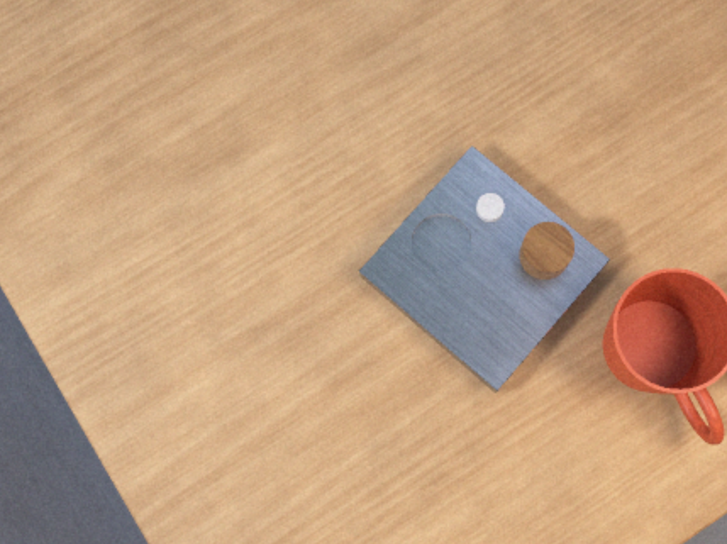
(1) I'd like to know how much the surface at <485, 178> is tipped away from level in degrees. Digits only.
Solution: 0
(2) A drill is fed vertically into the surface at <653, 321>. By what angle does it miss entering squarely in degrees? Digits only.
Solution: 0
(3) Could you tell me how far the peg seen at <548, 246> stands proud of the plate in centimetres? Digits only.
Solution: 2.8
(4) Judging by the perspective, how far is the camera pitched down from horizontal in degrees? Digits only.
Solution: 78
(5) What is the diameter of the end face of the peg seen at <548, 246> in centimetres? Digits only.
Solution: 3.9
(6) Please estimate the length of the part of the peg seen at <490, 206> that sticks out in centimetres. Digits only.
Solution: 0.9
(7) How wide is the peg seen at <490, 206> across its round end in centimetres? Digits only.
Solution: 2.1
